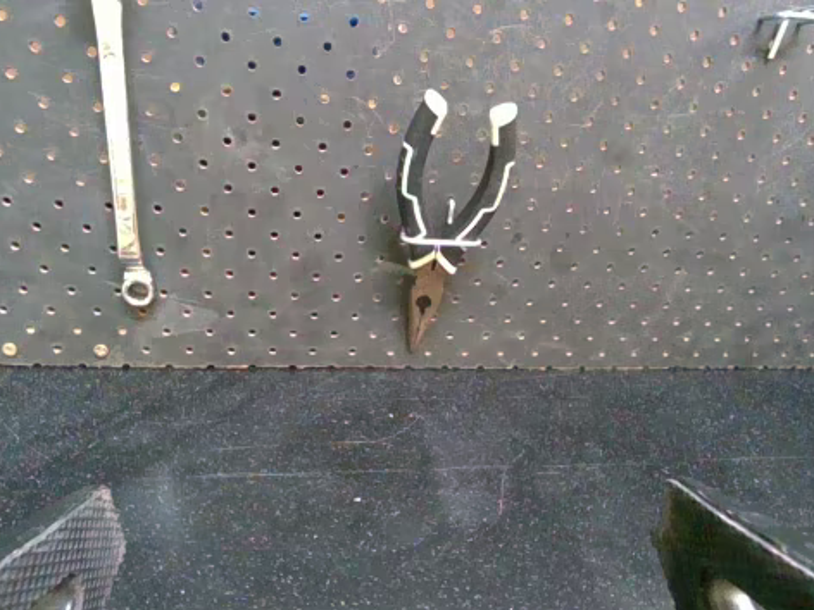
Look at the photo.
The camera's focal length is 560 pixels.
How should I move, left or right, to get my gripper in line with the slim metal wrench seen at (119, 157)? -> left
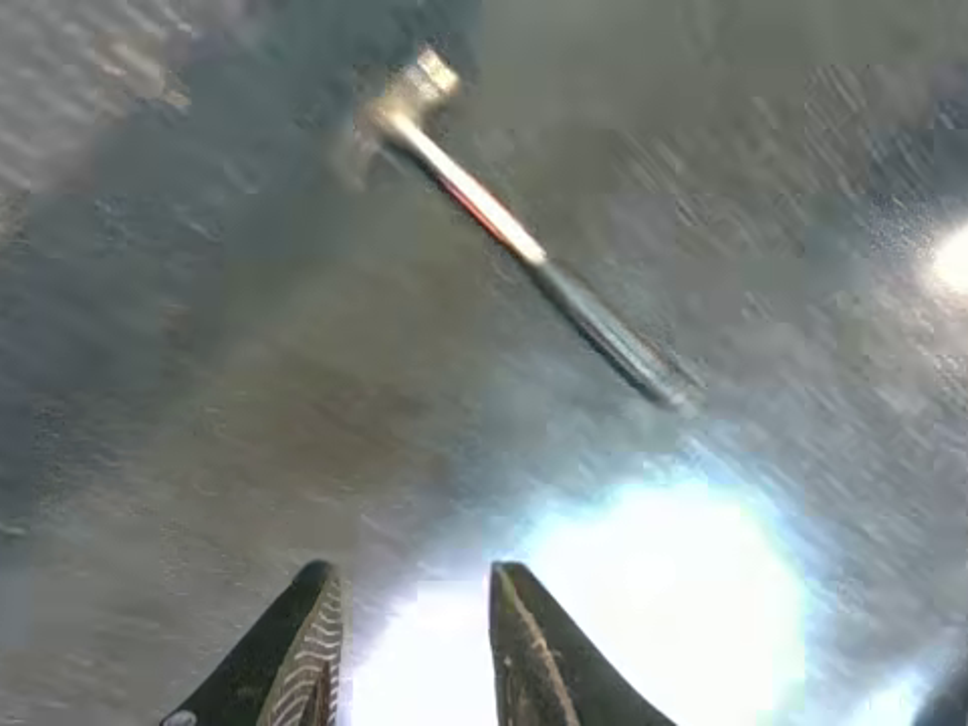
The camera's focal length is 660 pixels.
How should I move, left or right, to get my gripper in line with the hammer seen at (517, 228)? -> right
